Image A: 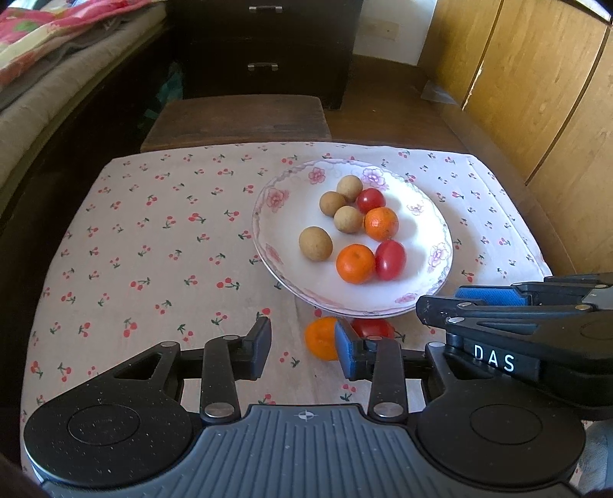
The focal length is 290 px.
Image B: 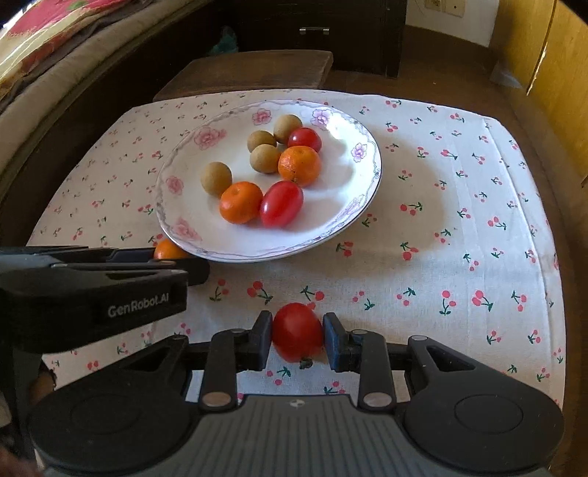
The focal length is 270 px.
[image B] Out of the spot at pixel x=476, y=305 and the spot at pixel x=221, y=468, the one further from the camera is the spot at pixel x=476, y=305.
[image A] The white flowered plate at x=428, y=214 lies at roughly 27cm from the camera.
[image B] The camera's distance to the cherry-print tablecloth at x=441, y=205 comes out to 20cm.
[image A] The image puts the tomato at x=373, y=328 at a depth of 20cm.
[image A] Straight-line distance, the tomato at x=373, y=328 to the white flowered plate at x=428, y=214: 14cm.
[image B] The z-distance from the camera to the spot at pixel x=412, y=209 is 20cm.
